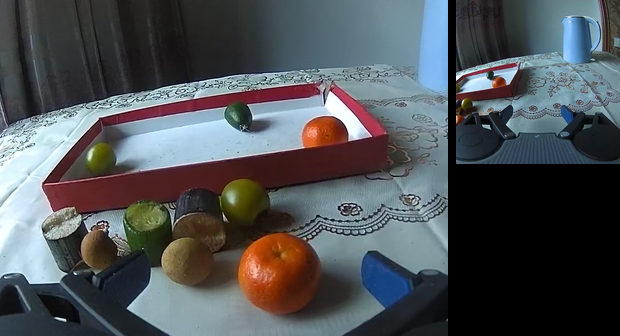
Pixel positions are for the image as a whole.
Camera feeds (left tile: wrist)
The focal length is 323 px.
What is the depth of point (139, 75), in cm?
113.3
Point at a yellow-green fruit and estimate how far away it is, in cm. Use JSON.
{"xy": [101, 156], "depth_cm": 30.1}
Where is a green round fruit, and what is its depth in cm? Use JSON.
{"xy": [244, 201], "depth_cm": 21.5}
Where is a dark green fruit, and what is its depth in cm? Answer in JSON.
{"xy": [239, 115], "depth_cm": 36.9}
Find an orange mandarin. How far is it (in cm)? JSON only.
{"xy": [325, 131], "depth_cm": 28.2}
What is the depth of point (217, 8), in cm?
115.9
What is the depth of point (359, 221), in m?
0.22
